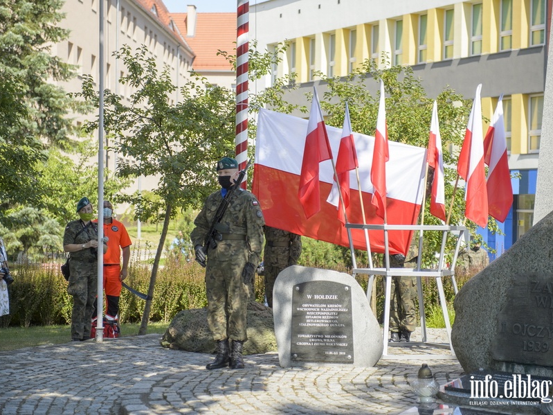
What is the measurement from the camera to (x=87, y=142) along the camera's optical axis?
3336cm

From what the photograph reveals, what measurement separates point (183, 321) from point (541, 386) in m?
5.20

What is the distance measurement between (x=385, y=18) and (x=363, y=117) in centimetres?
1879

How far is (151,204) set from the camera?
1346 cm

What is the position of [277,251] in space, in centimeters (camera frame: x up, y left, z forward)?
(-59, -2, 1131)

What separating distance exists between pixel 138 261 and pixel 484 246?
7235 mm

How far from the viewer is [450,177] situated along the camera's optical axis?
1613cm

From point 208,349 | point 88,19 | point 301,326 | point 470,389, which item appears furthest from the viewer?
point 88,19

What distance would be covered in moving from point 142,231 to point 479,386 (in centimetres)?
4798

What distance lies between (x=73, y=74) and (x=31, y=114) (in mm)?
2689

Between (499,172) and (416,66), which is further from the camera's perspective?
(416,66)

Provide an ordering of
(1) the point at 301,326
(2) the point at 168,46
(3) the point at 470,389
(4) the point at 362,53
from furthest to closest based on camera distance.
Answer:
(2) the point at 168,46 → (4) the point at 362,53 → (1) the point at 301,326 → (3) the point at 470,389

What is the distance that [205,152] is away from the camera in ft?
42.4

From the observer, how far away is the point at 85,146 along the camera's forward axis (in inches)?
1286

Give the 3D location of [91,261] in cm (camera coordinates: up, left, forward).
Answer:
(-75, 258, 1161)

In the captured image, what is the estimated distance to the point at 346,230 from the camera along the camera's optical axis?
10.1 meters

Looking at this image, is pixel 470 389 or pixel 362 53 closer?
pixel 470 389

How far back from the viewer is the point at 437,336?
11.9m

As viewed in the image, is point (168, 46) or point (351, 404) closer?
point (351, 404)

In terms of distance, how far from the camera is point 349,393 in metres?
6.88

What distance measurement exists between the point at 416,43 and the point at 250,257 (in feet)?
88.1

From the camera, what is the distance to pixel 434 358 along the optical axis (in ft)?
28.7

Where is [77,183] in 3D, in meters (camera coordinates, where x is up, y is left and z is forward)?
(0.88, 7.26, 30.35)
